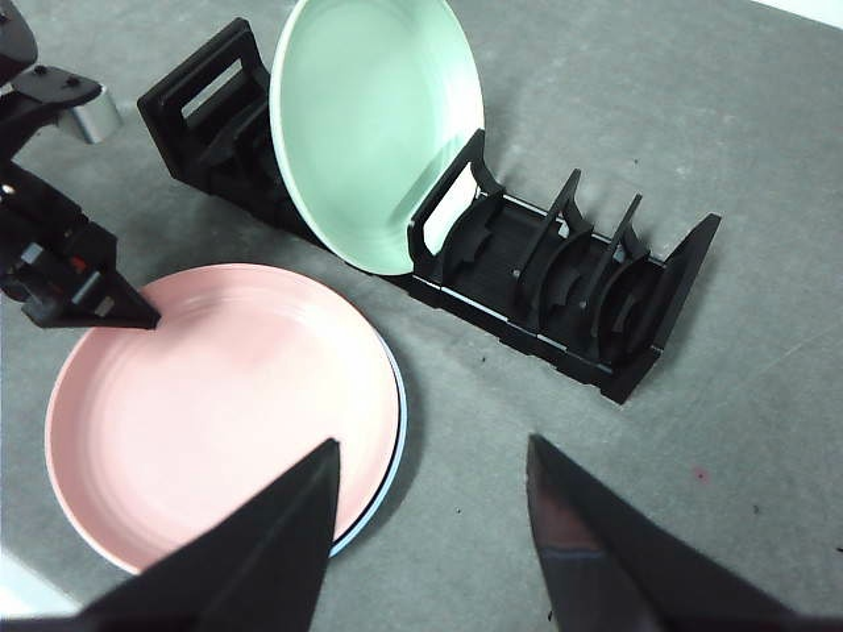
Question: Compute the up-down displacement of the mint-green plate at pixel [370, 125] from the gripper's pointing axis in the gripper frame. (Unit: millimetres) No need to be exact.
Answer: 45 millimeters up

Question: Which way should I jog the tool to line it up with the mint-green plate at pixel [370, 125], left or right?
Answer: left

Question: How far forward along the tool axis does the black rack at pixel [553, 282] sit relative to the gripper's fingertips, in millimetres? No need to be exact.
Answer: about 313 millimeters

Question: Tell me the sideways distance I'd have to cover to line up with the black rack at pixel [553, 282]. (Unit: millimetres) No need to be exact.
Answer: 90 millimeters right

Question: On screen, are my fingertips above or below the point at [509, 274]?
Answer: below

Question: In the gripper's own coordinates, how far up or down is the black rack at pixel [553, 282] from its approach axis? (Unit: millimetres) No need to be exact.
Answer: 65 millimeters down

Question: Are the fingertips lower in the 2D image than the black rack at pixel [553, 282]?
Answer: yes

